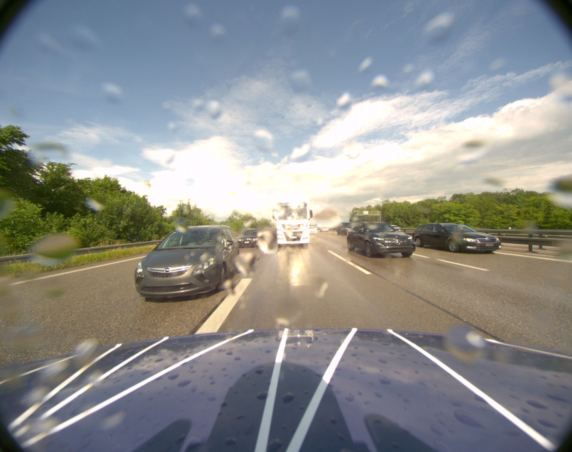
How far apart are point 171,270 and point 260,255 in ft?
25.0

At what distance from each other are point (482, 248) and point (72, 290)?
51.2 feet

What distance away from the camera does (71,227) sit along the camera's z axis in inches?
532

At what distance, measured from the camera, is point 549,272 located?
624 centimetres

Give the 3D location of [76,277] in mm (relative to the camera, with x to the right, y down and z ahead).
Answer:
(-8016, 1856, 7646)

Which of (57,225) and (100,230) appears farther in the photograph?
(100,230)

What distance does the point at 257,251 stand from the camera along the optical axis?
13437 mm

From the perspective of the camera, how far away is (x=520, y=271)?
639 cm

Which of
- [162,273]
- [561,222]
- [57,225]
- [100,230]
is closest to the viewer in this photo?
[162,273]

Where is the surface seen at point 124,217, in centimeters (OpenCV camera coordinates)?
(-1355, -91, 1674)

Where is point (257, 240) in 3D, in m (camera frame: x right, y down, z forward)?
(-2.21, 0.88, 15.14)

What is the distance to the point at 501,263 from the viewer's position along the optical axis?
7.55 m

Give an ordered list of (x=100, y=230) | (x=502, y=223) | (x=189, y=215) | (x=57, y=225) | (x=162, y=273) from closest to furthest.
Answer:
(x=162, y=273), (x=57, y=225), (x=100, y=230), (x=189, y=215), (x=502, y=223)

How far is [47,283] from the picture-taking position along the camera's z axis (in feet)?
22.8

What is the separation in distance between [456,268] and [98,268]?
581 inches

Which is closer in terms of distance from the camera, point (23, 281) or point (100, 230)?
point (23, 281)

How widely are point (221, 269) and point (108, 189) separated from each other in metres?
27.2

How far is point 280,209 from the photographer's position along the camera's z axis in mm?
14936

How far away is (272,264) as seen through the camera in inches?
350

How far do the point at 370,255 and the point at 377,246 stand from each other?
5.75 feet

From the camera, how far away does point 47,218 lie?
46.1ft

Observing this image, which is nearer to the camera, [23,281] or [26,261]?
[23,281]

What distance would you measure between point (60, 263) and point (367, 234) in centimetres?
1432
